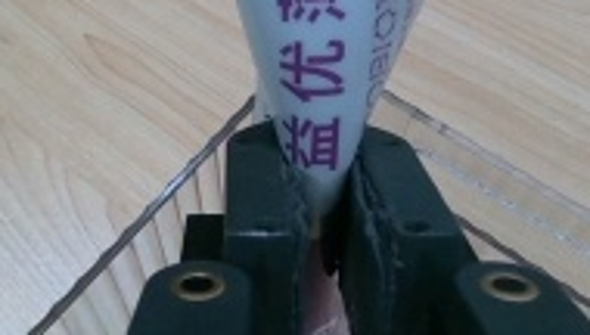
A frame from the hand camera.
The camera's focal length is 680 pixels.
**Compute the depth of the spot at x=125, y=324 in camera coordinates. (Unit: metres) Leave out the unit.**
0.122

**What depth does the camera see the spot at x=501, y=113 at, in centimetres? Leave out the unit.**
28.7

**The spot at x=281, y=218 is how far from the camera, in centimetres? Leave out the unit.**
7.8

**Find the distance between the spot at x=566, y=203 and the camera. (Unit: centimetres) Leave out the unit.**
26.4

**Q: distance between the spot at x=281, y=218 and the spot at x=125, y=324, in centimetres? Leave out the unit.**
5.7

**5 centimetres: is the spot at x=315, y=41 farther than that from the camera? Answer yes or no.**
Yes

